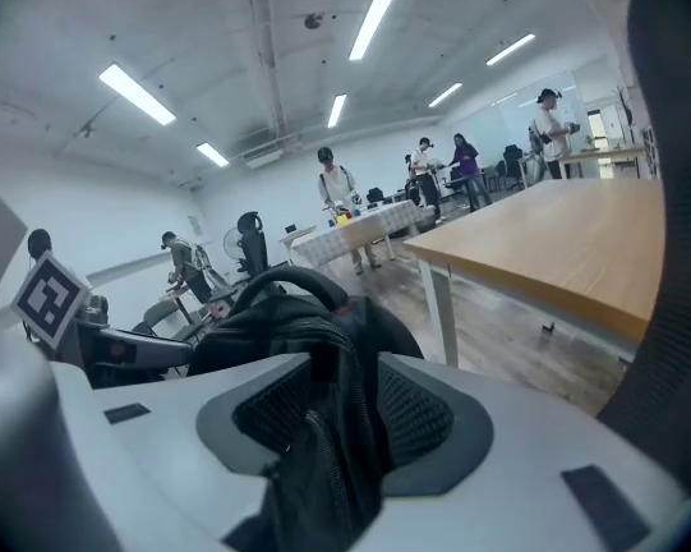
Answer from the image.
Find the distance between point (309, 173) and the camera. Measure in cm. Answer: About 469.6 centimetres.
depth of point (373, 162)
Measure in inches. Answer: About 195.1 inches.
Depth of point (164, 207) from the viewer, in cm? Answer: About 296.2 centimetres.
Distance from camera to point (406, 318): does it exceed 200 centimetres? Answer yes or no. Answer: No.
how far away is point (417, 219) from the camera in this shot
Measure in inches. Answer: About 69.0 inches.
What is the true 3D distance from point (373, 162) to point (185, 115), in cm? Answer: About 459.3 centimetres.
